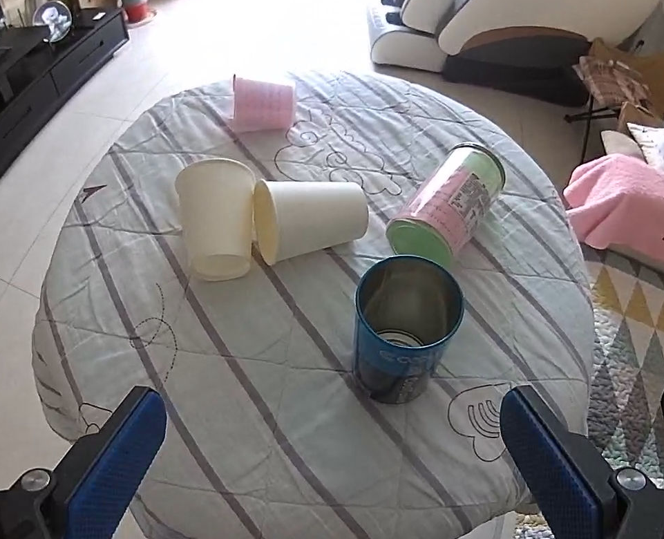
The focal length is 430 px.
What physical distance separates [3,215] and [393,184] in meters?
1.477

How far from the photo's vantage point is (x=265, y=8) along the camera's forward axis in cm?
204.8

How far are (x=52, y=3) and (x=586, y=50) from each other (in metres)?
2.415

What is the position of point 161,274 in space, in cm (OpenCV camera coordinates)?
(-15.3, 0.5, 36.2)

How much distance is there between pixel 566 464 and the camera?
75mm

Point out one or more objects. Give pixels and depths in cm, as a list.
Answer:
- blue tin [406,329]: 30.5 cm
- pink cup [262,103]: 42.7 cm
- white cup [309,221]: 34.3 cm
- round table [269,437]: 30.0 cm

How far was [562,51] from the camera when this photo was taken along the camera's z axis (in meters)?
1.541

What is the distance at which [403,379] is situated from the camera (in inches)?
10.73

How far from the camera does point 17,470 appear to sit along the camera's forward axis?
81.2cm

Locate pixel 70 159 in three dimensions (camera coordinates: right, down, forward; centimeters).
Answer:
(-99.1, -41.8, 135.6)

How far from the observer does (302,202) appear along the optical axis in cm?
34.1

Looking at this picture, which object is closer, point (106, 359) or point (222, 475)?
point (222, 475)

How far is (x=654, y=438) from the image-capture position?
0.647m

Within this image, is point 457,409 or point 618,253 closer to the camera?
point 457,409

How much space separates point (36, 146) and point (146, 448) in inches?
71.35

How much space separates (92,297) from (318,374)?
213 millimetres

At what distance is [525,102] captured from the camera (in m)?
1.794

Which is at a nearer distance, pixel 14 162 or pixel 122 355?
pixel 122 355
